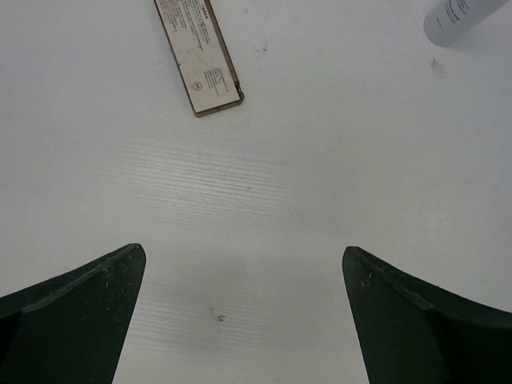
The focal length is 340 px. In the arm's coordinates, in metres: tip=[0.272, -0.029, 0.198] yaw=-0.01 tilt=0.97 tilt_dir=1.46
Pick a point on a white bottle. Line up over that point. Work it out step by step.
White bottle: pixel (452, 17)
Spot straight below the gripper: (221, 244)
Offset right in the picture ≈ 0.223 m
Offset up in the picture ≈ 0.227 m
Picture right, in the arm's axes = (cos(yaw), sin(yaw)) = (cos(-0.01), sin(-0.01)) = (1.000, -0.010)
Picture up, in the arm's axes = (-sin(yaw), cos(yaw)) = (0.010, 1.000)
Move = offset right × picture right + offset up × picture up = 0.223 × (1.000, -0.010) + 0.227 × (0.010, 1.000) = (0.225, 0.225) m
Target = tip + move = (0.272, -0.029) + (0.225, 0.225) = (0.497, 0.196) m
Distance to move = √(0.225² + 0.225²) = 0.318 m
Lined up before the move (within 0.02 m)? 0.318 ≥ 0.02, so no
